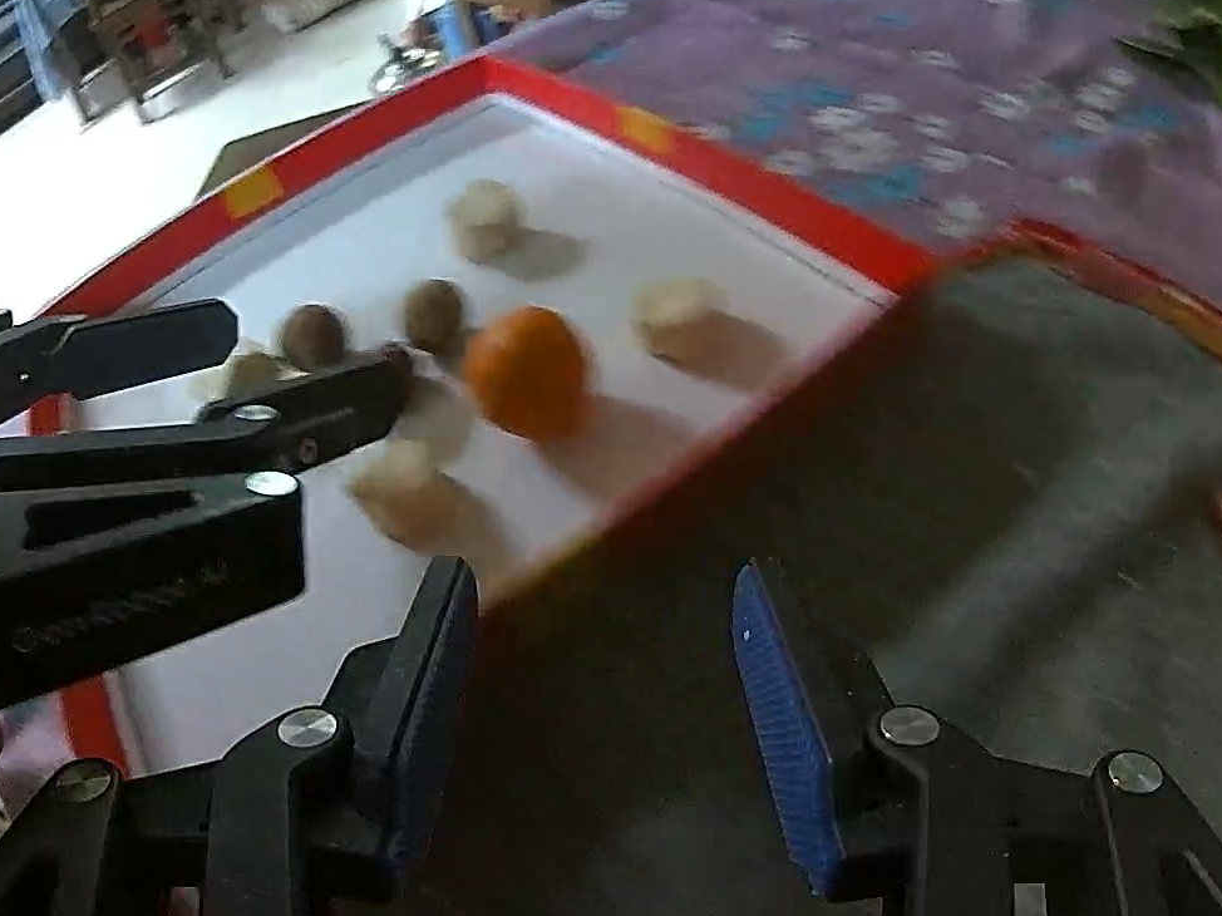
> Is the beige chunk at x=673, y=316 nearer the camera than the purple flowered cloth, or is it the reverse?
the beige chunk
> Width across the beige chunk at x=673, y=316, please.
about 26 mm
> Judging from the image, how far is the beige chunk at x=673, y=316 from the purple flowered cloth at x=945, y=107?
about 205 mm
